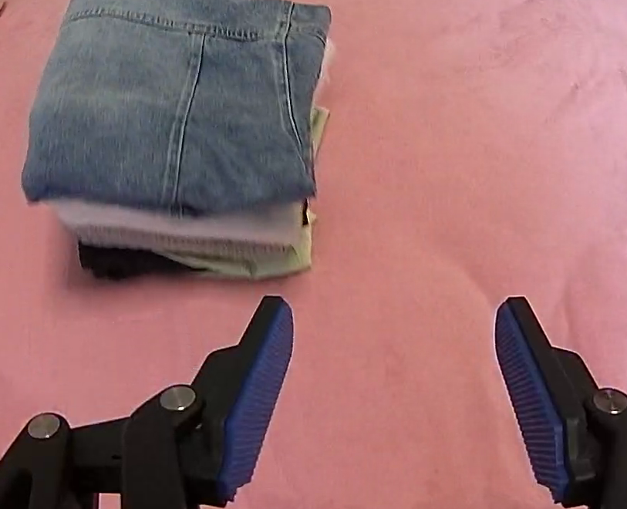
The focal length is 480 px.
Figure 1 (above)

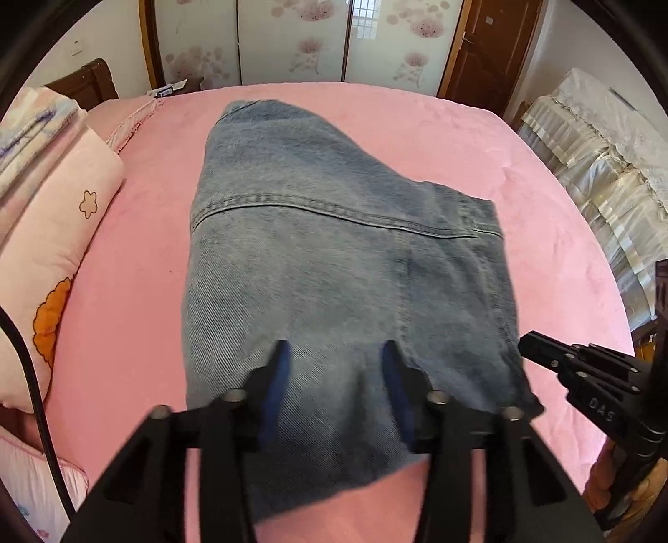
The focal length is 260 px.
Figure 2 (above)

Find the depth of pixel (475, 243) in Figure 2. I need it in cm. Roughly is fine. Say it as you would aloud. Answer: Twenty-one centimetres
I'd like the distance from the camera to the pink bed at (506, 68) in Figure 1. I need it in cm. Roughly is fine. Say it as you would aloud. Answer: Sixty-six centimetres
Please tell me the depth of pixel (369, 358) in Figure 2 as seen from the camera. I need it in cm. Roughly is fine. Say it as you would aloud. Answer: Fifteen centimetres
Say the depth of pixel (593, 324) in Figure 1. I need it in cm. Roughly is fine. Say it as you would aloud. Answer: Forty-seven centimetres
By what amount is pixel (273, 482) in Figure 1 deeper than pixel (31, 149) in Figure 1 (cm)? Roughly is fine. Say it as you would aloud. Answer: Seven centimetres
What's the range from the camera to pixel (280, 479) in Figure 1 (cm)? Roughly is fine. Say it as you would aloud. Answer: Forty-one centimetres
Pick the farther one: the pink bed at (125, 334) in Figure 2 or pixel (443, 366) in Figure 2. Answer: The pink bed at (125, 334) in Figure 2
